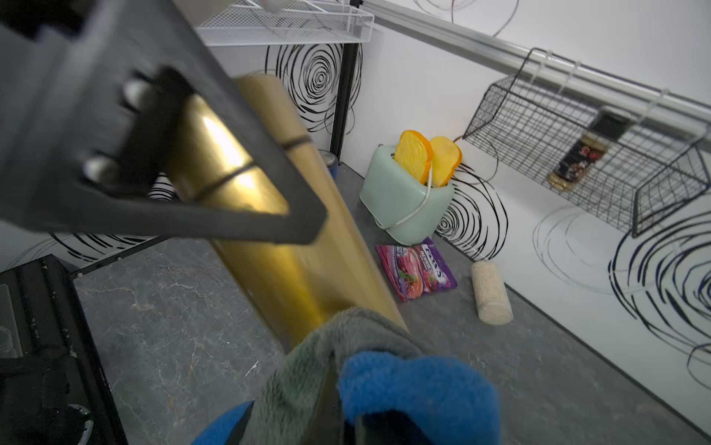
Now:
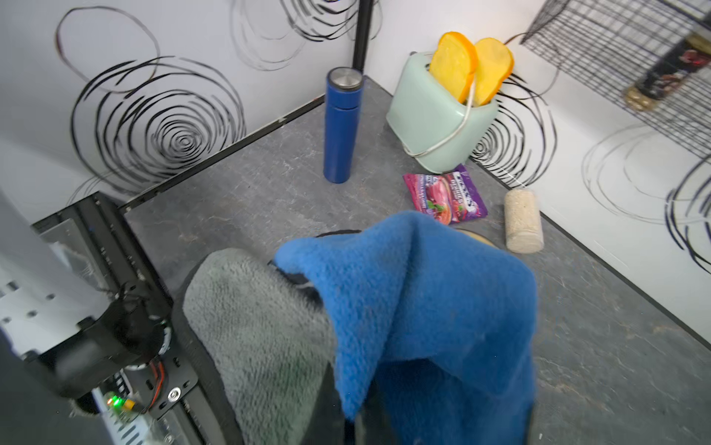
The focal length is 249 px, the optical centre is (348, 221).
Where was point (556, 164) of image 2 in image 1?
[510, 239]
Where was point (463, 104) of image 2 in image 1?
[424, 184]
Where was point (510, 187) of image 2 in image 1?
[475, 260]
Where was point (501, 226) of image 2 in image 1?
[472, 297]
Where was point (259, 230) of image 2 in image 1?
[224, 299]
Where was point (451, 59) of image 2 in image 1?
[411, 149]
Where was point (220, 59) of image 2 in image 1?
hidden
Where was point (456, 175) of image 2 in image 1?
[424, 247]
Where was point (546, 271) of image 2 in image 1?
[520, 344]
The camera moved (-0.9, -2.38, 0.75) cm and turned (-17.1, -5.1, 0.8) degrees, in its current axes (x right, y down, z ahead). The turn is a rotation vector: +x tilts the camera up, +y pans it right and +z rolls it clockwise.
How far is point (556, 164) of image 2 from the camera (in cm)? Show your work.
Match in image 1: (510, 239)
Lens distortion: small
With the camera's turn undone = (510, 239) rotated by (17.1, 5.1, -0.8) degrees = (548, 160)
Disparity in x = 548 - 556 = -8 px, too small to triangulate
Depth: about 55.6 cm
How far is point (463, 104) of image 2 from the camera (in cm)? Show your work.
Match in image 1: (424, 184)
Lens distortion: small, but non-square pixels can throw off triangulation
Depth: about 49.8 cm
